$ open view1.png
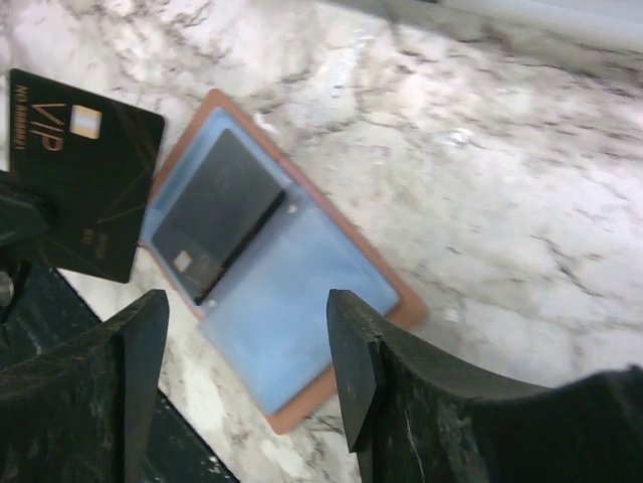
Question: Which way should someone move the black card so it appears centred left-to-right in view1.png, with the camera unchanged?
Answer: right

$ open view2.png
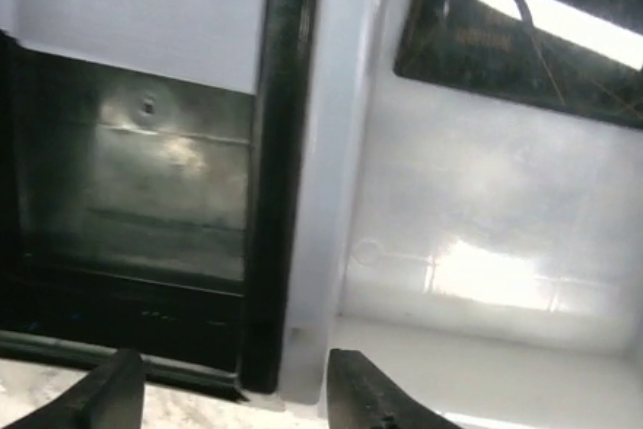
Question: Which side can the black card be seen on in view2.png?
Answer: right

